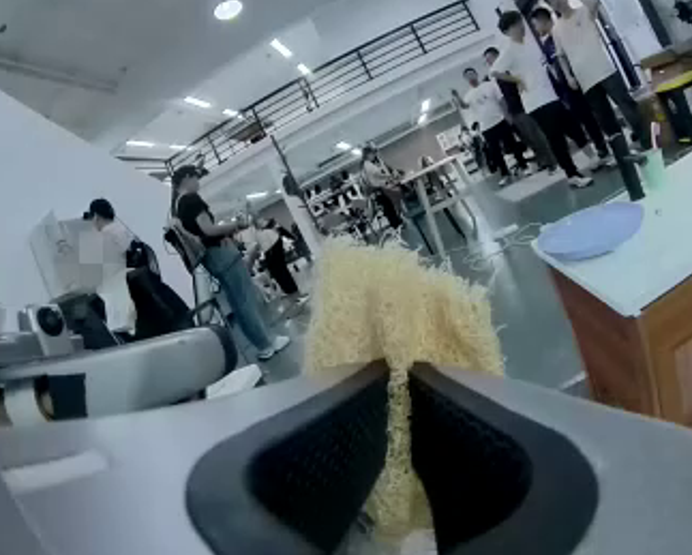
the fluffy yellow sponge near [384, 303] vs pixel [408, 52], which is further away pixel [408, 52]
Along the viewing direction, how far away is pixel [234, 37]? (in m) 5.28 m
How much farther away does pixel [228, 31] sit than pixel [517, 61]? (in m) 3.06 m
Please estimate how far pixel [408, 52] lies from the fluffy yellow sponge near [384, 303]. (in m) 6.69 m
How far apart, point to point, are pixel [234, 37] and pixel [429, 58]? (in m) 3.93 m
